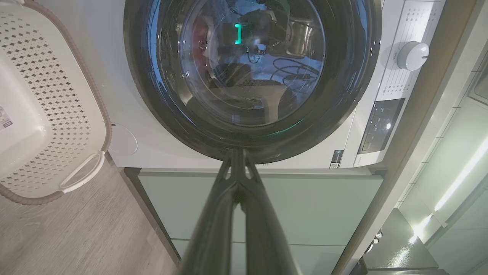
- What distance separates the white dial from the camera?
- 358mm
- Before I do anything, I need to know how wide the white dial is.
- 58mm
